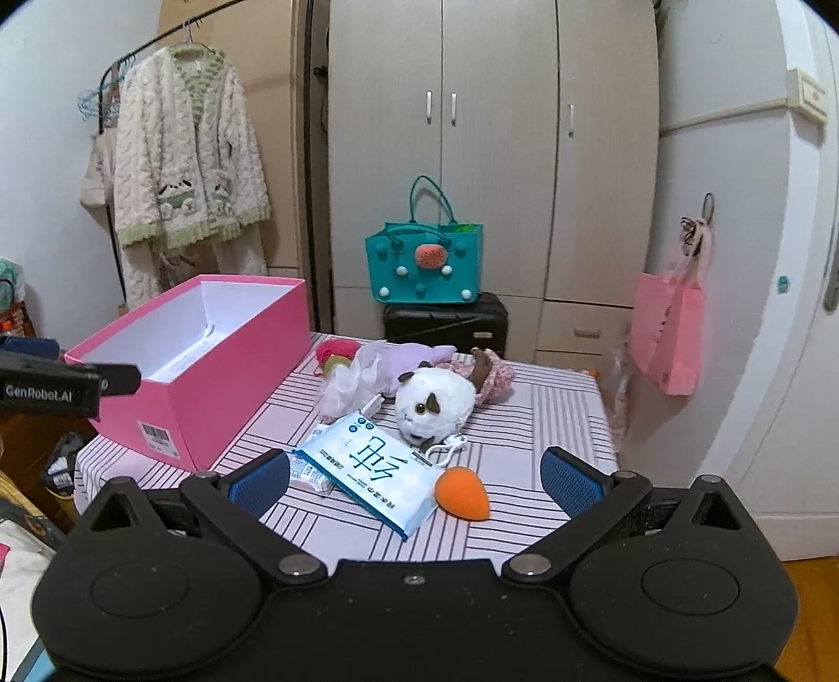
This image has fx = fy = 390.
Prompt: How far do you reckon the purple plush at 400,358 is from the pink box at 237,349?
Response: 19.7 centimetres

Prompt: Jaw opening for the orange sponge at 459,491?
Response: 4.2 centimetres

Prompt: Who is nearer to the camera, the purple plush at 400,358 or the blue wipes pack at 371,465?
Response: The blue wipes pack

